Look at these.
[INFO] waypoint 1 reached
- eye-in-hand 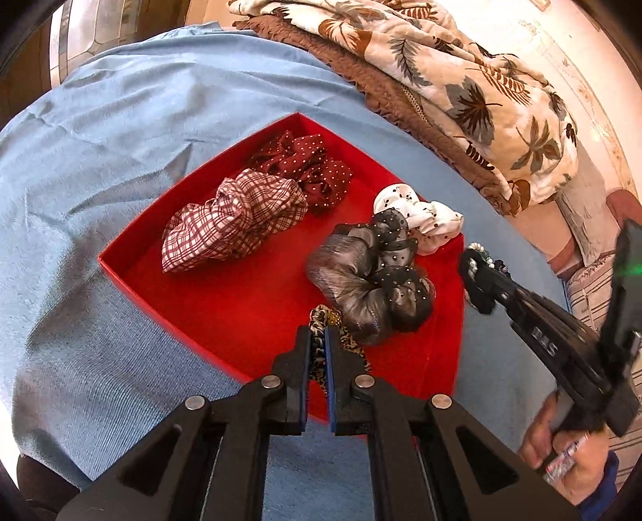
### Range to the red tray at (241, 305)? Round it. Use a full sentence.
The photo places the red tray at (241, 305) at a depth of 15 centimetres.

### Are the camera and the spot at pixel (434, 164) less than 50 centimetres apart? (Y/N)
Y

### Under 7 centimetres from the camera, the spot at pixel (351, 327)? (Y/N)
N

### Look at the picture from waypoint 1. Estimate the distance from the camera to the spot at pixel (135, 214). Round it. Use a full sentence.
The distance from the camera to the spot at pixel (135, 214) is 14 centimetres.

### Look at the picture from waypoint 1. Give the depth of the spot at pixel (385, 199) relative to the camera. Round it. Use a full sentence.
The estimated depth of the spot at pixel (385, 199) from the camera is 22 centimetres.

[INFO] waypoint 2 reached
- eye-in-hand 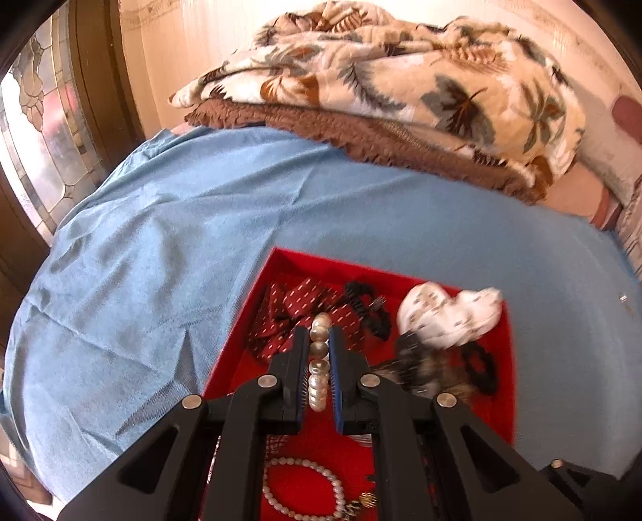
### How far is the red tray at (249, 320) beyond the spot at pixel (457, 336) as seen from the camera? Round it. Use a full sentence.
The range offset of the red tray at (249, 320) beyond the spot at pixel (457, 336) is 4 centimetres.

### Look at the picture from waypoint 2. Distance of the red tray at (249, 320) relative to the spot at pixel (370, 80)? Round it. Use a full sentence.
The straight-line distance between the spot at pixel (370, 80) and the red tray at (249, 320) is 40 centimetres.

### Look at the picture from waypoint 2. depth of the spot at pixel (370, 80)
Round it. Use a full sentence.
The spot at pixel (370, 80) has a depth from the camera of 31 centimetres.

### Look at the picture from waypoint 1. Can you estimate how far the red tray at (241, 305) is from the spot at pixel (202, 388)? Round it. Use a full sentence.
In the real scene, the spot at pixel (202, 388) and the red tray at (241, 305) are separated by 6 centimetres, point to point.

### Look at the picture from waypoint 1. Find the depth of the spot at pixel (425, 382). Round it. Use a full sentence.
The estimated depth of the spot at pixel (425, 382) from the camera is 18 centimetres.

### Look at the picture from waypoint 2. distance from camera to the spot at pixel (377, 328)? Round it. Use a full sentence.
The distance between the lens and the spot at pixel (377, 328) is 19 centimetres.

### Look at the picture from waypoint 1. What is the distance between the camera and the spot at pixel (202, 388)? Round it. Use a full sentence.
The scene depth at the spot at pixel (202, 388) is 12 centimetres.

